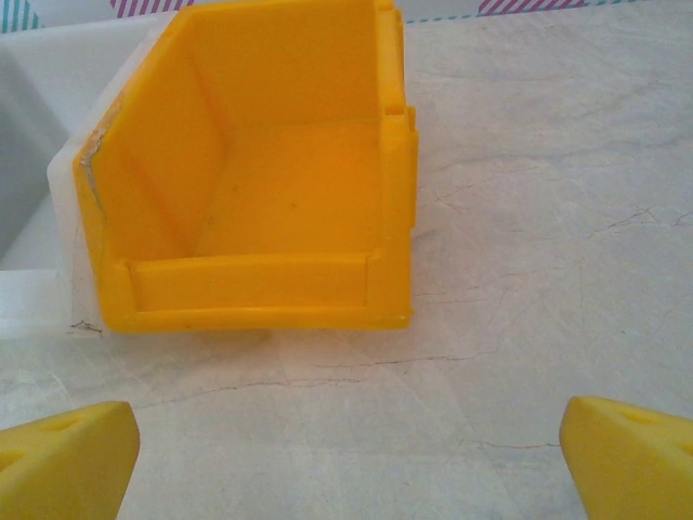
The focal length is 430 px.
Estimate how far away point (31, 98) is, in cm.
27.2
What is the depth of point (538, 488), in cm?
13.9
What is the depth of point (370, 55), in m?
0.237
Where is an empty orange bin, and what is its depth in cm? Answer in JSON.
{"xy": [260, 206], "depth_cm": 23.9}
